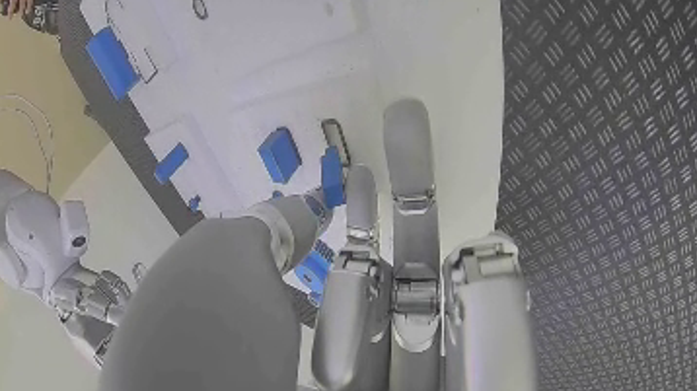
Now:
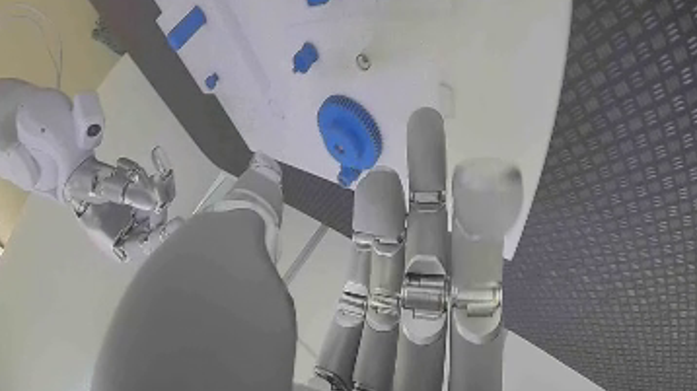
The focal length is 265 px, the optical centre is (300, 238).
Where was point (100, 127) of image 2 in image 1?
[85, 239]
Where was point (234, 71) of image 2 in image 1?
[215, 200]
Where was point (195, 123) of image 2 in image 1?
[180, 226]
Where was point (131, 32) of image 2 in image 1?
[121, 138]
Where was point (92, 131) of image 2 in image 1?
[77, 242]
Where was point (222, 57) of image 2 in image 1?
[205, 187]
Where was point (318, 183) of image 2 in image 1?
[294, 295]
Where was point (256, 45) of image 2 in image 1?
[233, 185]
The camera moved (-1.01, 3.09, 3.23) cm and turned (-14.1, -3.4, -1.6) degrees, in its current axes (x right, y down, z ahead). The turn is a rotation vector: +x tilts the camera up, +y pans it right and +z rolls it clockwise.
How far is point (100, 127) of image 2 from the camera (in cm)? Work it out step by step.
Same point in image 1: (85, 239)
Lens distortion: too large to triangulate
Depth by eye ≈ 26.2 cm
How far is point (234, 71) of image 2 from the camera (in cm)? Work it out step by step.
Same point in image 1: (215, 200)
Lens distortion: too large to triangulate
Depth by eye ≈ 24.9 cm
